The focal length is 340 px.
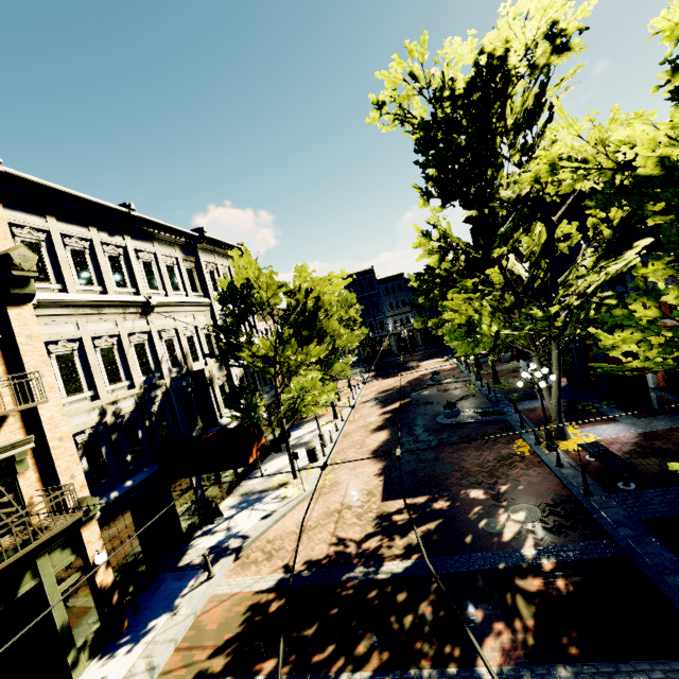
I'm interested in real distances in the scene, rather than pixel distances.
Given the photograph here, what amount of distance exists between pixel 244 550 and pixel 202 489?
4045mm

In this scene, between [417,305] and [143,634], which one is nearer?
[143,634]

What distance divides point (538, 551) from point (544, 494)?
277cm

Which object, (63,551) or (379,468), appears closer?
(63,551)

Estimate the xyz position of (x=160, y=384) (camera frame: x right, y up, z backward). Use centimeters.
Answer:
(-775, -195, -1472)

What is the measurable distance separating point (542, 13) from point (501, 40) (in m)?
1.10

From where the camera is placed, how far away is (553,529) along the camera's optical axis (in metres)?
9.91

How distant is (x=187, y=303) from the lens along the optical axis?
17578 millimetres

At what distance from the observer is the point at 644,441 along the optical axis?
12914 millimetres

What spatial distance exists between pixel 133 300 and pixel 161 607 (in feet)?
35.9

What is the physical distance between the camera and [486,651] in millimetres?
7082

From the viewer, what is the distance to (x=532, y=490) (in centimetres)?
1193

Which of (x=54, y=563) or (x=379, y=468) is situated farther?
(x=379, y=468)

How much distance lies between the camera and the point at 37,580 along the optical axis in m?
8.48

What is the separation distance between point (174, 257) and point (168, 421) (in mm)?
8577

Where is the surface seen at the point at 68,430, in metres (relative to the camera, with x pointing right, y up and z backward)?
(-7.93, -2.66, -9.94)

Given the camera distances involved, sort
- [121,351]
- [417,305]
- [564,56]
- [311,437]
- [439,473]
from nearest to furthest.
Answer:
[564,56] < [121,351] < [439,473] < [311,437] < [417,305]

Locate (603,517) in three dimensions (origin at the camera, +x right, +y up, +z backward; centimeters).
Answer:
(752, -507, -969)

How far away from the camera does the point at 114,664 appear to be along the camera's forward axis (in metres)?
8.99

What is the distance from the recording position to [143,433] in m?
13.4

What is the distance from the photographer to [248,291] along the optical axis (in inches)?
619

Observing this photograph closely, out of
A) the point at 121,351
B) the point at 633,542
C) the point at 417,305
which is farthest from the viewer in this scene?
the point at 417,305

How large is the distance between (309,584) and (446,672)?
4.59 m
